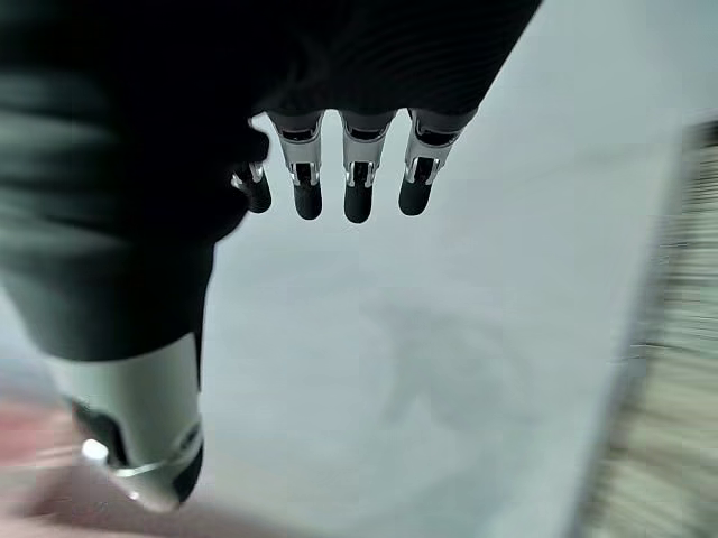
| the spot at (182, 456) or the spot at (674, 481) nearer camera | spot at (182, 456) |
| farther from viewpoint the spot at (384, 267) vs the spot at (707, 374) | spot at (707, 374) |
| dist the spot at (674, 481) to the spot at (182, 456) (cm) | 80.7 |
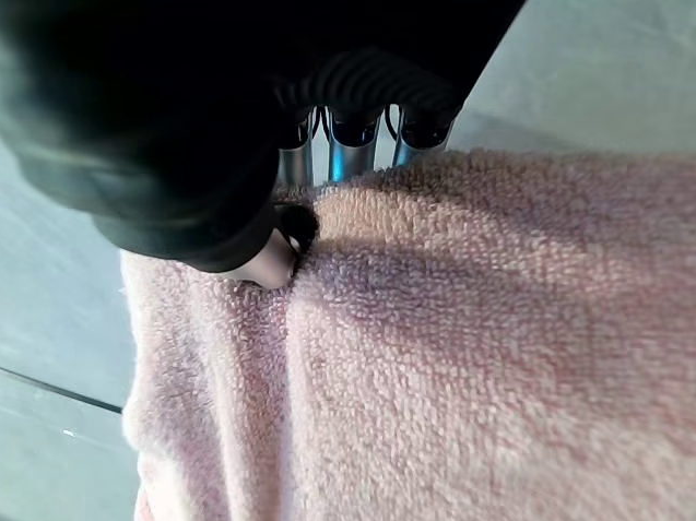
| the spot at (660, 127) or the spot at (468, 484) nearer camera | spot at (468, 484) |
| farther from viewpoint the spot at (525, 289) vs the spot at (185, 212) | spot at (525, 289) |
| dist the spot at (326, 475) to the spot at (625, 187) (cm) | 13.1 |
